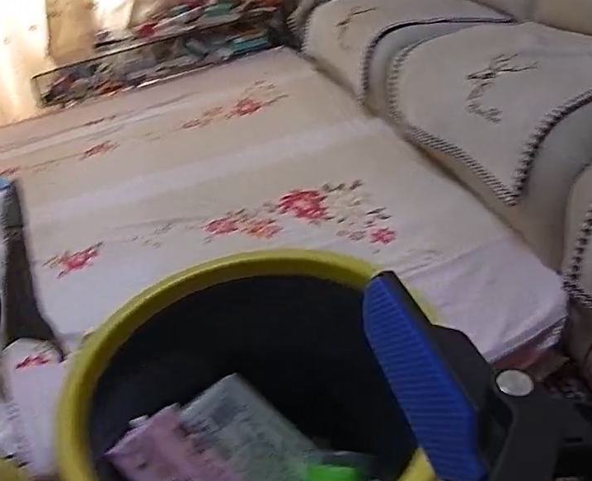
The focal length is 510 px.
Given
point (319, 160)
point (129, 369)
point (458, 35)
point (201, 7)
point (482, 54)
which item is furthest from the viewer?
point (201, 7)

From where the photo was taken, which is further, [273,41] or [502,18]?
[273,41]

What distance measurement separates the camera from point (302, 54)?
2181mm

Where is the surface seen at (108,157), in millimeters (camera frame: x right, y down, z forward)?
(-675, -294, 1726)

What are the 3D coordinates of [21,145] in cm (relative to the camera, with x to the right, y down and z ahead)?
(-122.5, -40.2, 201.2)

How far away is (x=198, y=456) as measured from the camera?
1.009ft

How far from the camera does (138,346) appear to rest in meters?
0.34

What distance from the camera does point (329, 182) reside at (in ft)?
4.47

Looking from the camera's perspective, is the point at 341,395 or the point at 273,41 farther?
the point at 273,41

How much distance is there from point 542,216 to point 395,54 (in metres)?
0.73

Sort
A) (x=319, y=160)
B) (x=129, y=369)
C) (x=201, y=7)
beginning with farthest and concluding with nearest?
(x=201, y=7), (x=319, y=160), (x=129, y=369)

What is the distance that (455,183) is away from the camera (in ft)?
4.09

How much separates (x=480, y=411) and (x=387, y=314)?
3.7cm

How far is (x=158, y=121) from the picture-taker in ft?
6.27

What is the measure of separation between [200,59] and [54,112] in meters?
0.81

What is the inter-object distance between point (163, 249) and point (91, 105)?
4.606 feet

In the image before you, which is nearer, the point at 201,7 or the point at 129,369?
the point at 129,369

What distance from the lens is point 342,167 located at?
1.41 metres

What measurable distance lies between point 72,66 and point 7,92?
0.47m

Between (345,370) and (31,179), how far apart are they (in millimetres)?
1675

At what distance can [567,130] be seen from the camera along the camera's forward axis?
0.84 meters

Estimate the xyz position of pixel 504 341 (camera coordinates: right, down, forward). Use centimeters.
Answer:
(37.4, 18.8, 84.0)

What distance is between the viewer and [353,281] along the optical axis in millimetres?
348
